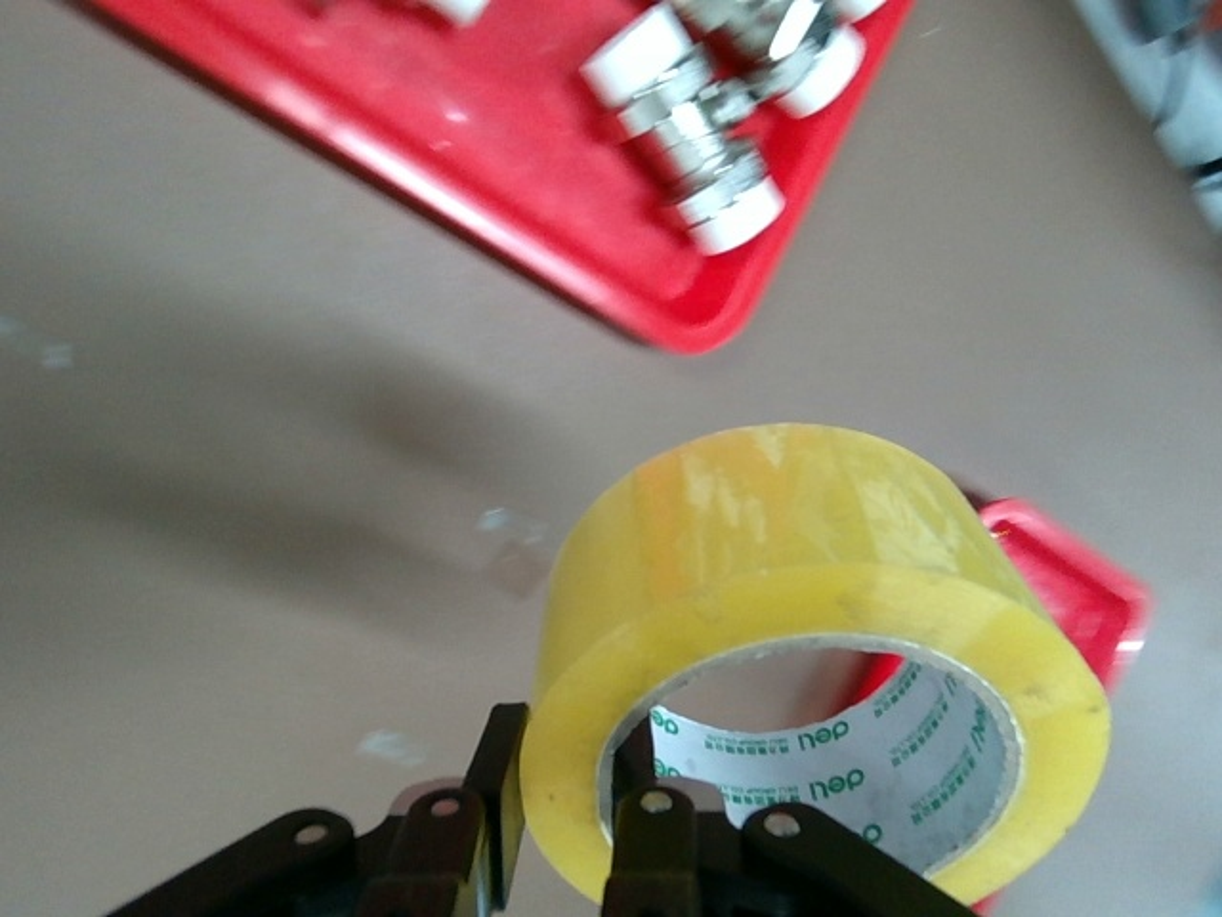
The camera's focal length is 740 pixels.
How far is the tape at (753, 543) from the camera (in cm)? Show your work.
Real span ≈ 9.2 cm
Opposite edges: (540, 659), (1086, 665)
Span in pixels = √((1086 - 540)² + (665 - 659)²) = 546 px
Depth = focal length · real span / span in pixels = 740 · 9.2 / 546 = 12.5 cm
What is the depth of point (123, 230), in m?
0.280
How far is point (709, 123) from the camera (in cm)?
32.7
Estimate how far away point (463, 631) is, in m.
0.390
